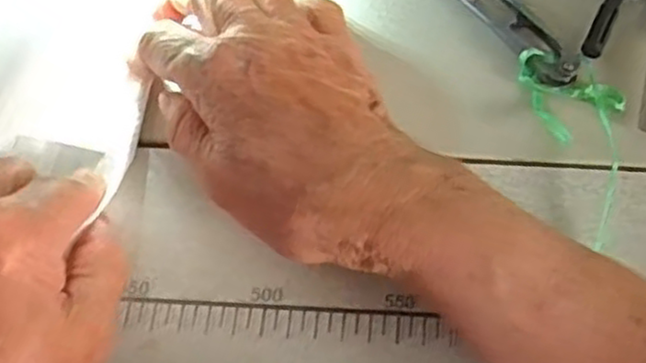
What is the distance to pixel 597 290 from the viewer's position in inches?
8.45

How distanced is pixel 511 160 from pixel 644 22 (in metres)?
0.095

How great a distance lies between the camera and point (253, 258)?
28.3 cm

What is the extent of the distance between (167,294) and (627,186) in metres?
0.185

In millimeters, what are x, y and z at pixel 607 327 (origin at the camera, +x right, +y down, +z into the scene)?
(87, 45, 208)

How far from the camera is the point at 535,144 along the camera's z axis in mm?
292

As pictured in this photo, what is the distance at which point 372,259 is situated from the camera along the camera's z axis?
23.6 cm

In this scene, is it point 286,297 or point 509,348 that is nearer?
point 509,348

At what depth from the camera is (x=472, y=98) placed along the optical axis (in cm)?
30.4

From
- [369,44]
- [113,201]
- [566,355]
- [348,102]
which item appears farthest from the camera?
[369,44]

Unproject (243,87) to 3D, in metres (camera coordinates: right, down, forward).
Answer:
(-0.026, -0.031, 0.250)

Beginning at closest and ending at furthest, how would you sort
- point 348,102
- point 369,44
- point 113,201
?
point 348,102, point 113,201, point 369,44

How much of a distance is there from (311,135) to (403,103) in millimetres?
72

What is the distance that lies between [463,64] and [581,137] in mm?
60

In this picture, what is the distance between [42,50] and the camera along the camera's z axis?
31.8 centimetres

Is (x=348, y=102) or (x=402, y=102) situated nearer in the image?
(x=348, y=102)

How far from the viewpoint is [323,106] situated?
252 mm

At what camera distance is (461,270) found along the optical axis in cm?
22.1

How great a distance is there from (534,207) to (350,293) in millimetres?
81

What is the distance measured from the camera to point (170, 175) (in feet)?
0.985

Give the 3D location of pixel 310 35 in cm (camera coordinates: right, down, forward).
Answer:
(-0.4, -5.6, 28.2)

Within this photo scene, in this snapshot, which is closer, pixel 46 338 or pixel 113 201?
pixel 46 338

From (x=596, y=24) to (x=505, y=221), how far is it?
0.129m
